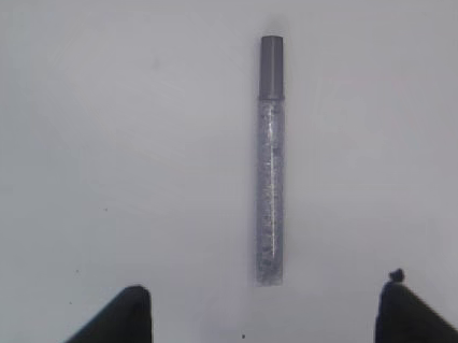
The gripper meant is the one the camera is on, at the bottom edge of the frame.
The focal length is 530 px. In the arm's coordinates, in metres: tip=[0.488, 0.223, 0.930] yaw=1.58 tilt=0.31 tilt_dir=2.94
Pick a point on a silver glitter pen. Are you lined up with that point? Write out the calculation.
Silver glitter pen: at (271, 87)
Going straight down, the gripper lands at: (240, 230)
Offset right in the image ≈ 0.015 m
Offset up in the image ≈ 0.074 m
Image right, in the arm's axes = (cos(yaw), sin(yaw)) = (cos(1.58), sin(1.58)) = (-0.009, 1.000)
Image up, in the arm's axes = (-sin(yaw), cos(yaw)) = (-1.000, -0.009)
Move = offset right * image right + offset up * image up = 0.015 * (-0.009, 1.000) + 0.074 * (-1.000, -0.009) = (-0.074, 0.014) m
Goal = tip + move = (0.488, 0.223) + (-0.074, 0.014) = (0.414, 0.237) m
Distance to move = sqrt((-0.074)^2 + 0.014^2) = 0.075 m
Lined up (within 0.02 m)? 0.075 >= 0.02, so no
